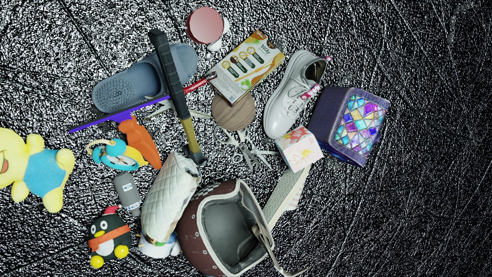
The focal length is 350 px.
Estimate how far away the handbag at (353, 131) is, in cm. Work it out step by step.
Edges: (361, 89), (333, 156)
Physical size across the view ≈ 21.2 cm
Size in the image = √((361 − 333)² + (156 − 89)²) = 73 px
Depth = focal length × physical size ÷ size in the image = 350 × 21.2 ÷ 73 = 101.6 cm
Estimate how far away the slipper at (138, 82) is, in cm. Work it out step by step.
Edges: (94, 104), (197, 54)
Physical size across the view ≈ 26.0 cm
Size in the image = √((197 − 94)² + (104 − 54)²) = 114 px
Depth = focal length × physical size ÷ size in the image = 350 × 26.0 ÷ 114 = 79.8 cm
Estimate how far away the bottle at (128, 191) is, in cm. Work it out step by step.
Edges: (120, 172), (136, 216)
Physical size across the view ≈ 11.2 cm
Size in the image = √((136 − 120)² + (216 − 172)²) = 47 px
Depth = focal length × physical size ÷ size in the image = 350 × 11.2 ÷ 47 = 83.4 cm
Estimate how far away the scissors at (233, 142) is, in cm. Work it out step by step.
Edges: (218, 125), (252, 171)
Physical size across the view ≈ 15.4 cm
Size in the image = √((252 − 218)² + (171 − 125)²) = 57 px
Depth = focal length × physical size ÷ size in the image = 350 × 15.4 ÷ 57 = 94.6 cm
